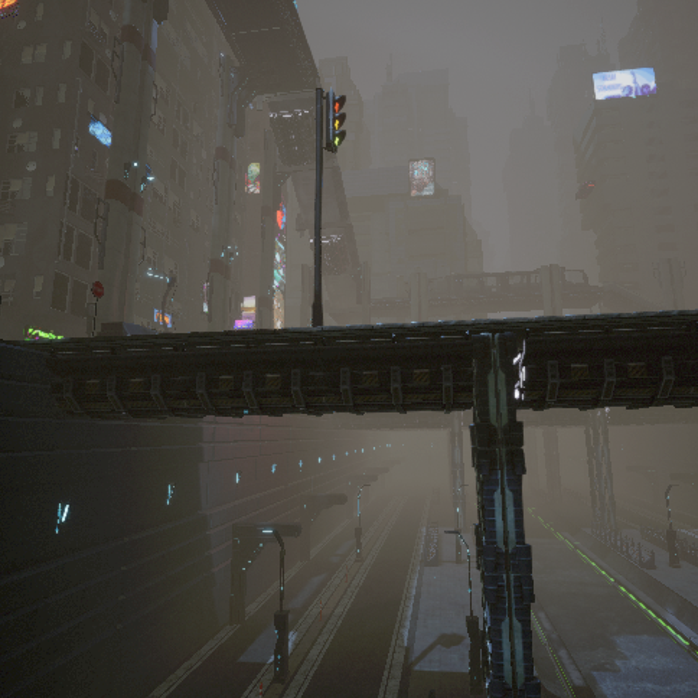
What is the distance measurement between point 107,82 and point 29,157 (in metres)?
7.83

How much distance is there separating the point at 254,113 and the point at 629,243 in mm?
58440

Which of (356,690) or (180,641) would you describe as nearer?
(356,690)

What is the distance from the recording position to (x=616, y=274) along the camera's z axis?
6963 centimetres

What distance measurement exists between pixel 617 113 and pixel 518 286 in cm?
3786

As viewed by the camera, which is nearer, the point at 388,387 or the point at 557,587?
the point at 388,387

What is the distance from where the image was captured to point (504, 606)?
10.8 m

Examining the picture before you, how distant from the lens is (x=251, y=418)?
91.7 feet

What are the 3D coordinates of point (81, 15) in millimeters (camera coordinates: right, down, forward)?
(-16245, -20470, 29707)

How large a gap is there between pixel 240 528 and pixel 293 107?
35097mm

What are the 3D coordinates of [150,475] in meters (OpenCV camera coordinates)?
(-7.70, 4.97, 18.72)

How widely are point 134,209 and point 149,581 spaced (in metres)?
18.0

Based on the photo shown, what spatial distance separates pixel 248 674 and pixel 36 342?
1520 cm

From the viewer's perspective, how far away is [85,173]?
29.3m

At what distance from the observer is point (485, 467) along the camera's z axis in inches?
451

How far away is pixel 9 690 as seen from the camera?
1249 cm

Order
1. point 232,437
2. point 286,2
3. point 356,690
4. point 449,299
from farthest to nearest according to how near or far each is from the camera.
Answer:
1. point 449,299
2. point 286,2
3. point 232,437
4. point 356,690

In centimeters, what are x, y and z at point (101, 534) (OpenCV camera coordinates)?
(-818, 620, 1603)

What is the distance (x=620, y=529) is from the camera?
141ft

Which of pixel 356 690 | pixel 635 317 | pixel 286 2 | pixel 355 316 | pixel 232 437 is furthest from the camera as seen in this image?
pixel 355 316

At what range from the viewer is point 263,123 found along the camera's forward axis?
62037 mm

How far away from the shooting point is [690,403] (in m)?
11.5

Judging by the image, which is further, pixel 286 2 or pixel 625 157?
pixel 625 157
